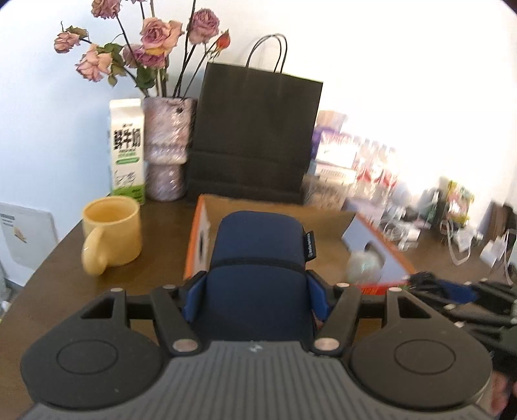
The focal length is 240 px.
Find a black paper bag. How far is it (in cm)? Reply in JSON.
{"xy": [255, 139], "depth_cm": 50.0}
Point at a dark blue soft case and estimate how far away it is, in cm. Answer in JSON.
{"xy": [258, 258], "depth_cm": 14.0}
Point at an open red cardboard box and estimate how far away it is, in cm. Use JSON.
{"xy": [194, 249], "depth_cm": 28.5}
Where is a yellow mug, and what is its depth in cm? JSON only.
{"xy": [111, 233], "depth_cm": 29.2}
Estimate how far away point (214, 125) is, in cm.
48.3
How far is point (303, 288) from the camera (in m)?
0.127
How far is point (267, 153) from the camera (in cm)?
51.4
